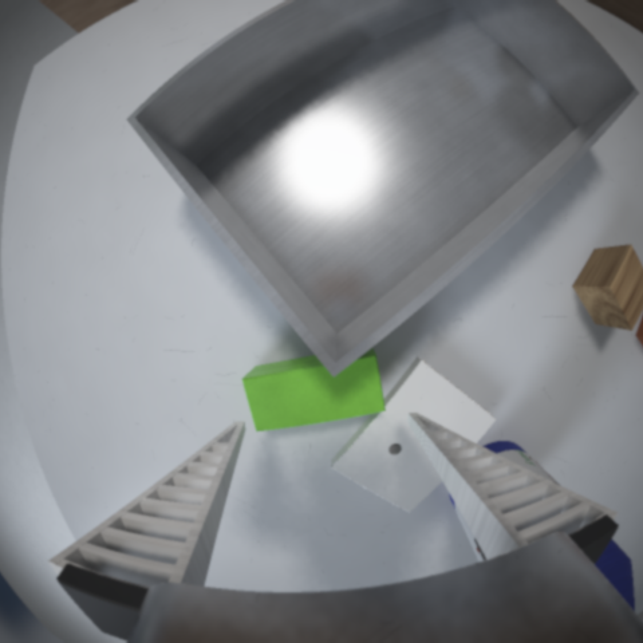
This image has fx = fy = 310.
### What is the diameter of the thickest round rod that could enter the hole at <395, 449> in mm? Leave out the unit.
8

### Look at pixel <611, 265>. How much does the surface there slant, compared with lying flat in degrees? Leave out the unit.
89

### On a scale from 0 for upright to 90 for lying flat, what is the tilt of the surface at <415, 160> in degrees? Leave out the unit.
90

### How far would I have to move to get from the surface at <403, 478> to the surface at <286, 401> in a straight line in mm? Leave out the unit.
94

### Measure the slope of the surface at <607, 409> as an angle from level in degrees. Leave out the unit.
0

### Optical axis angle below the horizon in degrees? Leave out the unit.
83

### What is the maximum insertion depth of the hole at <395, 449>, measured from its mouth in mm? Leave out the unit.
7

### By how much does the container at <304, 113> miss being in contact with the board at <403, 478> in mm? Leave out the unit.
37

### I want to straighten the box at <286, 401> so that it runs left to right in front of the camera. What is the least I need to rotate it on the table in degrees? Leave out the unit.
12

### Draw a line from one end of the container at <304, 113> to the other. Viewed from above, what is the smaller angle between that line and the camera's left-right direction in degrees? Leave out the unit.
39

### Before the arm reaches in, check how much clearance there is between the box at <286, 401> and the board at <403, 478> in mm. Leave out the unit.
5

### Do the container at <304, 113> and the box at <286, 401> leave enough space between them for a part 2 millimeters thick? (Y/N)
Y

